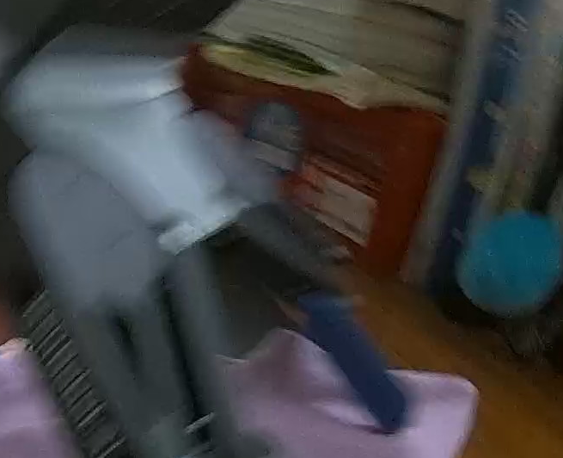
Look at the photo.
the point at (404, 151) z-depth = 19.6 inches
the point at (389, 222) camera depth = 20.3 inches
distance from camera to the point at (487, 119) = 18.0 inches
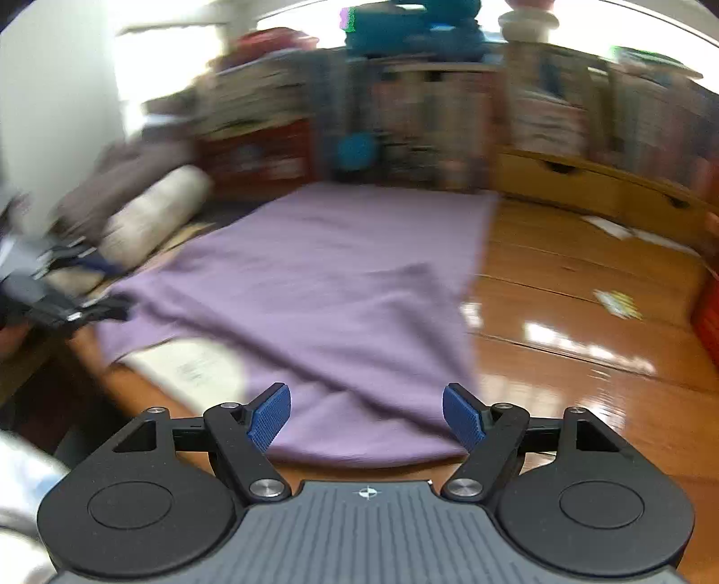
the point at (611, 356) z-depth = 9.2 inches
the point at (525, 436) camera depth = 3.3 inches
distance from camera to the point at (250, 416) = 3.9 inches
